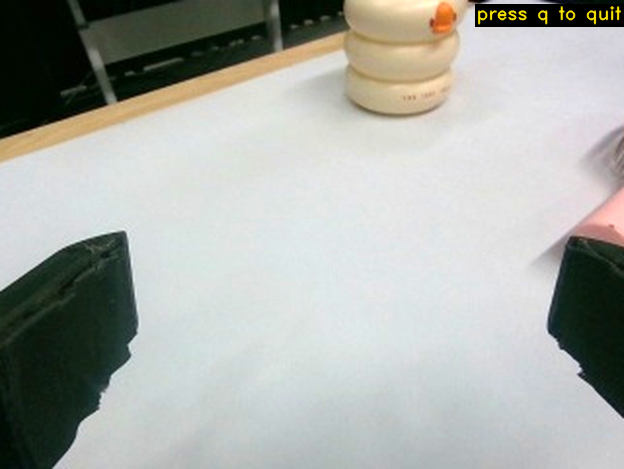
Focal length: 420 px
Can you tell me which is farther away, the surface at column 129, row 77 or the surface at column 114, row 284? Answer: the surface at column 129, row 77
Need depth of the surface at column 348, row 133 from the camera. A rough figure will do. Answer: 376 millimetres
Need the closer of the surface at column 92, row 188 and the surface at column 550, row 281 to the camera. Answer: the surface at column 550, row 281
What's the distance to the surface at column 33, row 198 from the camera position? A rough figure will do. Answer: 327 millimetres
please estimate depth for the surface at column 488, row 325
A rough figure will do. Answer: 226 millimetres
